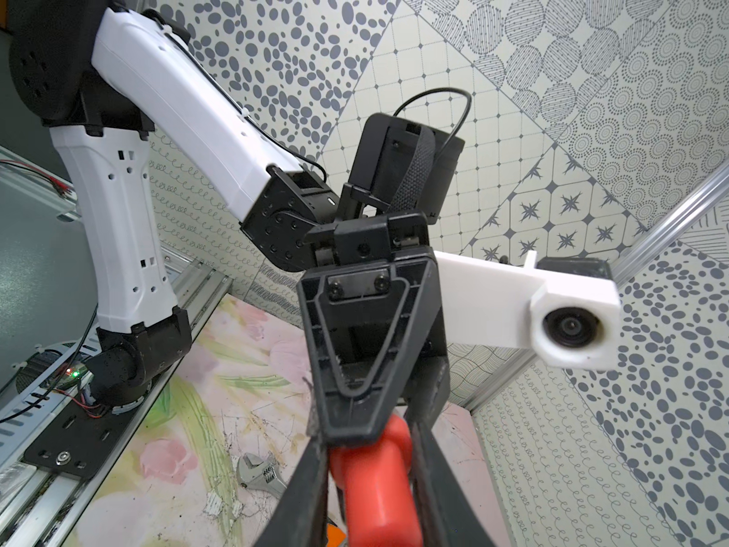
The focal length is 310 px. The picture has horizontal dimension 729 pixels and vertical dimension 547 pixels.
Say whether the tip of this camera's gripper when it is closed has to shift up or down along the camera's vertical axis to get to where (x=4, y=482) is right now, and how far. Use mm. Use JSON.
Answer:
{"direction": "down", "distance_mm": 146}

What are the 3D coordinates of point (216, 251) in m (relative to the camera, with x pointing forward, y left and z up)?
(0.671, 0.325, 0.045)

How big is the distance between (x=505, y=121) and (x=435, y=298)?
1.731ft

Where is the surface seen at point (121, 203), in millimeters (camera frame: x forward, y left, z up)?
(302, 240, 64)

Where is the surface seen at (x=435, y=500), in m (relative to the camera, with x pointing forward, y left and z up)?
(0.067, -0.015, -0.046)

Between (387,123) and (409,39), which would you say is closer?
(387,123)

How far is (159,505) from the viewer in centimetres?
36.8

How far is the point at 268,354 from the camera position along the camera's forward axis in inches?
24.16

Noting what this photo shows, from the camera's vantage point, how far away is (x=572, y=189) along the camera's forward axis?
601 mm

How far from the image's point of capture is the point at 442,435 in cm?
72.6

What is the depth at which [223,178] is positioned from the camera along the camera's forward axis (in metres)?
0.237

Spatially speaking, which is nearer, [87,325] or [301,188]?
[301,188]

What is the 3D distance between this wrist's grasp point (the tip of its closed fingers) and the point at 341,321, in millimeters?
55

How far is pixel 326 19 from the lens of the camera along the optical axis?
47.0 cm

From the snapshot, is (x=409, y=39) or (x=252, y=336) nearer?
(x=409, y=39)

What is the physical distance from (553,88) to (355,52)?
340 millimetres

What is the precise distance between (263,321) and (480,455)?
59.8cm

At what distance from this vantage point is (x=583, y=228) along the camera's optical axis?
644 mm

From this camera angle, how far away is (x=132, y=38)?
0.751 ft

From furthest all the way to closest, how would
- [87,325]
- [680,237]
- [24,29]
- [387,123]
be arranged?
[680,237]
[87,325]
[24,29]
[387,123]

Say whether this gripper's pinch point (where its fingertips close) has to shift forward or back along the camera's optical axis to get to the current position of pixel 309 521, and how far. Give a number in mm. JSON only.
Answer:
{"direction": "back", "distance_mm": 33}

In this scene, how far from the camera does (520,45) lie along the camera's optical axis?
0.483 metres

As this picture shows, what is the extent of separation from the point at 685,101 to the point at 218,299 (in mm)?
934

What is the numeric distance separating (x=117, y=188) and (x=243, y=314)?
39.1 centimetres

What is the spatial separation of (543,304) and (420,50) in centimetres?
49.5

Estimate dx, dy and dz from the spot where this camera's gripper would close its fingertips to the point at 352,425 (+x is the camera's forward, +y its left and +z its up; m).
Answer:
(-0.010, 0.004, 0.009)

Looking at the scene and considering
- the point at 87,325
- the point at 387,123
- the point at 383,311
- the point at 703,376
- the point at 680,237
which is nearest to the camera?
the point at 383,311
